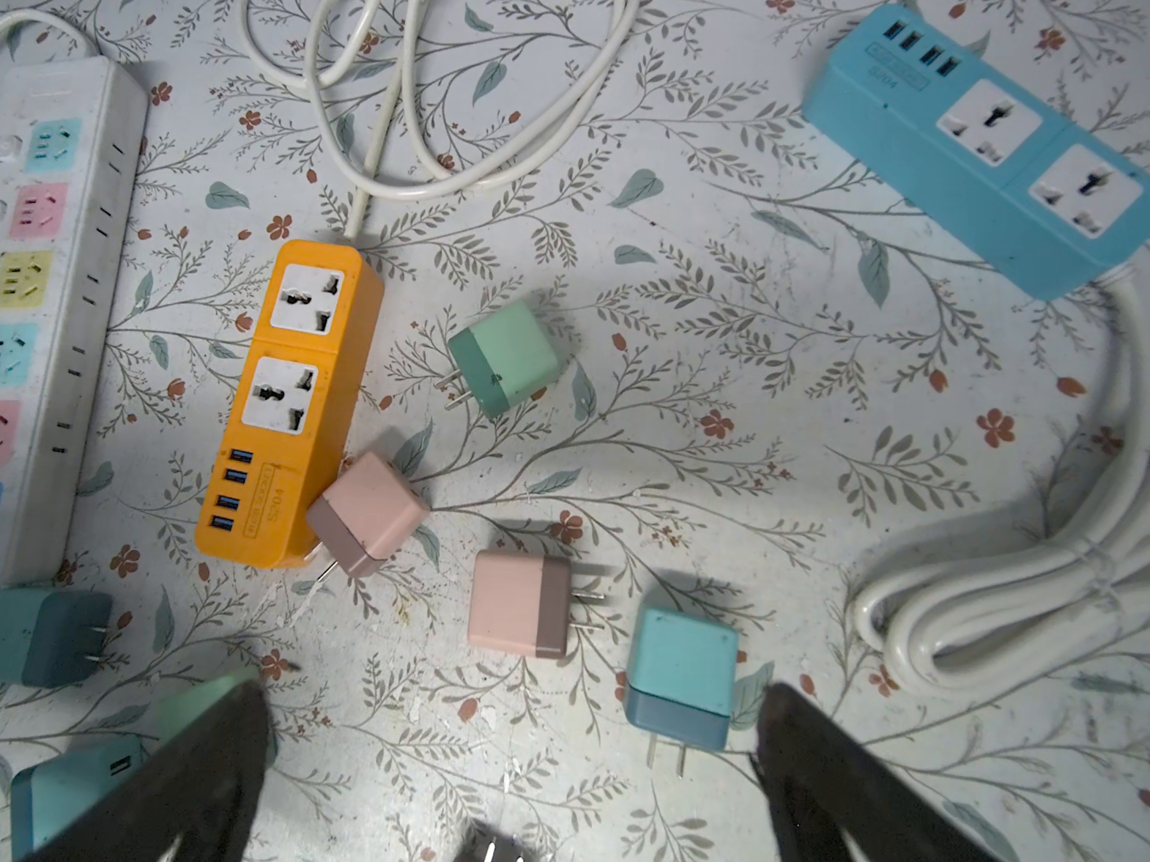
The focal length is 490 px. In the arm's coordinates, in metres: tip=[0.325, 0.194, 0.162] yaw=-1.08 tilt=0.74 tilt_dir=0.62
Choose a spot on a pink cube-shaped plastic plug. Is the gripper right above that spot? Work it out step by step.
Pink cube-shaped plastic plug: at (520, 612)
Going straight down, the gripper lands at: (552, 637)
Gap right in the picture ≈ -0.015 m
Gap up in the picture ≈ 0.009 m
Picture right, in the arm's axes = (cos(yaw), sin(yaw)) = (cos(-1.08), sin(-1.08)) = (0.471, -0.882)
Picture up, in the arm's axes = (-sin(yaw), cos(yaw)) = (0.882, 0.471)
Move = gap right × picture right + gap up × picture up = -0.015 × (0.471, -0.882) + 0.009 × (0.882, 0.471) = (0.001, 0.017) m
Target = tip + move = (0.325, 0.194) + (0.001, 0.017) = (0.326, 0.211) m
Distance to move = √(0.001² + 0.017²) = 0.017 m
Lined up (within 0.02 m)? 0.017 < 0.02, so yes
